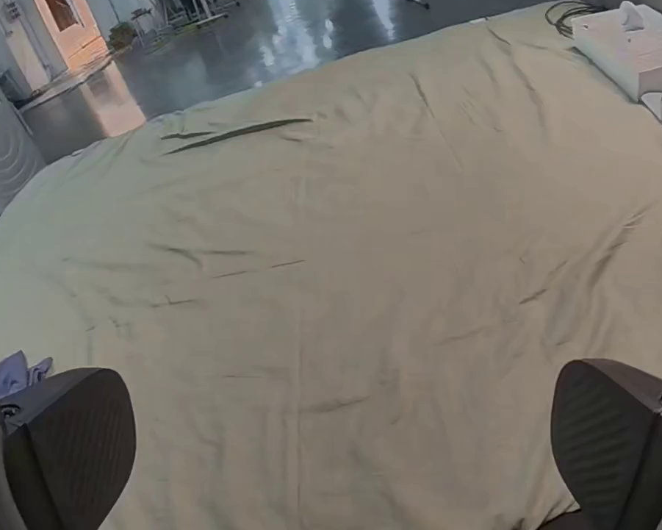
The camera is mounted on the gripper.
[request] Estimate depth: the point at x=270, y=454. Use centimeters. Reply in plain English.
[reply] The camera depth at the point at x=270, y=454 is 40.2 cm.
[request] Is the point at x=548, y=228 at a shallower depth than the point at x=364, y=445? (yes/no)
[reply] no
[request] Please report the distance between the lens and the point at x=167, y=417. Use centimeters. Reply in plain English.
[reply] The estimated depth of the point at x=167, y=417 from the camera is 46.1 cm.
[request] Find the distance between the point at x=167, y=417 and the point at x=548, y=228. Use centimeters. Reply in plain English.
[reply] The distance separating the point at x=167, y=417 and the point at x=548, y=228 is roughly 51.6 cm.
